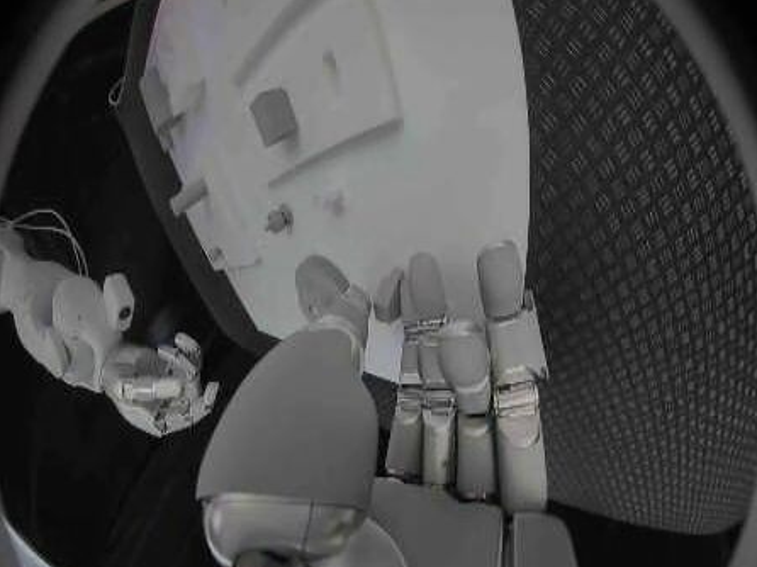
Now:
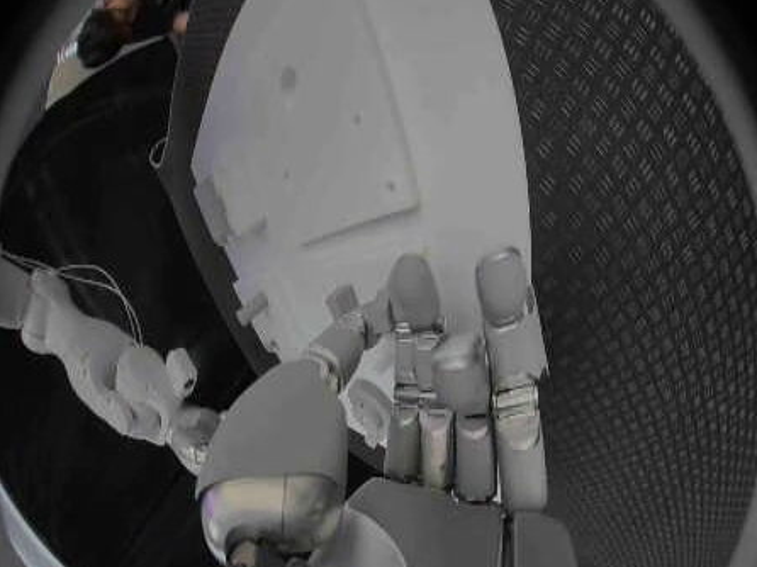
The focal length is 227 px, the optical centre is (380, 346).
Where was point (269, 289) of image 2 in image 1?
[210, 176]
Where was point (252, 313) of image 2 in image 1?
[188, 201]
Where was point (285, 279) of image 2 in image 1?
[224, 148]
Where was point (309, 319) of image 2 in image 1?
[248, 190]
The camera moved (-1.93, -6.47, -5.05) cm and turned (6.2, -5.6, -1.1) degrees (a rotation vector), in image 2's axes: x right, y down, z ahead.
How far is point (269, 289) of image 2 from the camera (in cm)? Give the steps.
Same point in image 1: (210, 176)
Lens distortion: too large to triangulate
Depth by eye ≈ 23.4 cm
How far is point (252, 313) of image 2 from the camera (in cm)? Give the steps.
Same point in image 1: (188, 201)
Lens distortion: too large to triangulate
Depth by eye ≈ 22.8 cm
